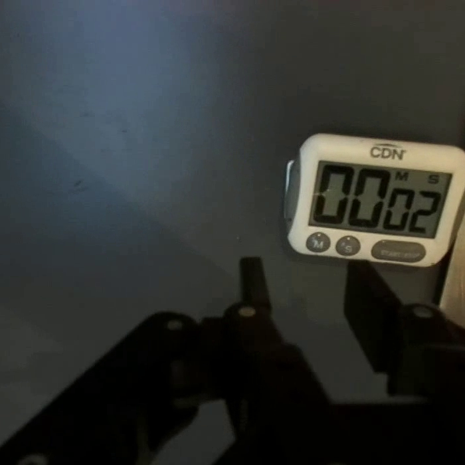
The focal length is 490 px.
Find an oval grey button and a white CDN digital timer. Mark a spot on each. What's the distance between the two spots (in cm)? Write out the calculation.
Oval grey button: pixel (402, 251), depth ≈ 24.4 cm
White CDN digital timer: pixel (375, 190), depth ≈ 23.5 cm
Gap in the image plane ≈ 3.4 cm
Depth gap = 24.4 - 23.5 = 0.9 cm
Distance = √(gap in the image plane² + depth gap²) = √(3.4² + 0.9²) = 3.5 cm
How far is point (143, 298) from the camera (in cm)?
29.9
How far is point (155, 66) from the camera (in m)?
0.249
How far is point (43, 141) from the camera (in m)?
0.269
